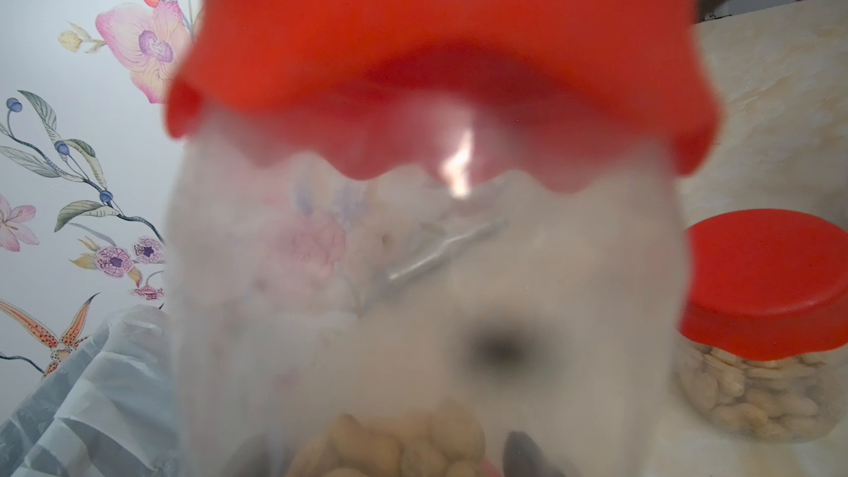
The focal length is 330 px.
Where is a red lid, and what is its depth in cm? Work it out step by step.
Location: (776, 292)
Endpoints: (772, 209), (772, 359)
Apparent span = 359 - 209 = 150 px
Actual span ≈ 6.9 cm
Distance from the camera = focal length × actual span / apparent span = 330 × 6.9 / 150 = 15.2 cm
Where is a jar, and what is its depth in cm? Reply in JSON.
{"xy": [770, 345], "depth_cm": 14.1}
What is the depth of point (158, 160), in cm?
39.3
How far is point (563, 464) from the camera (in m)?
0.184
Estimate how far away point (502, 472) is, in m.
0.124
